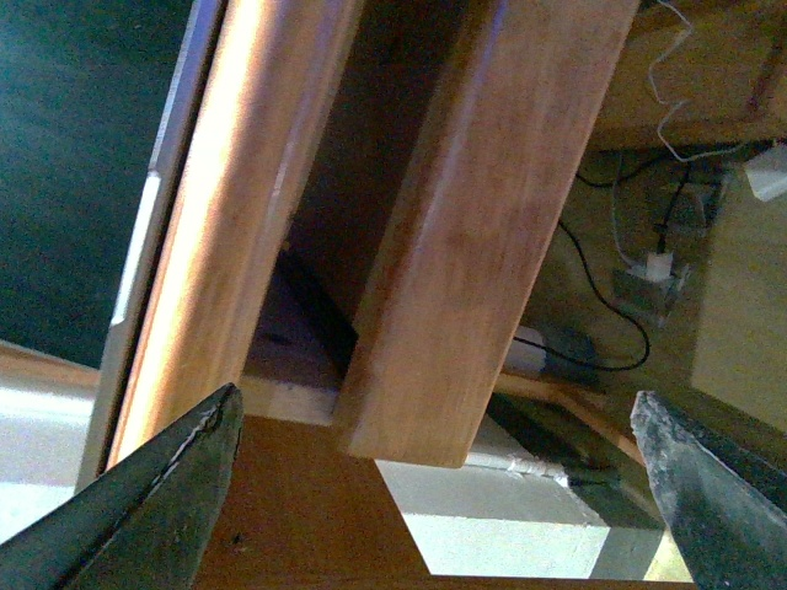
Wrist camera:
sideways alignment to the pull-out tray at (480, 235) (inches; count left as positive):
-0.6
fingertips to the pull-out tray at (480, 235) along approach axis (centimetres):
5.3
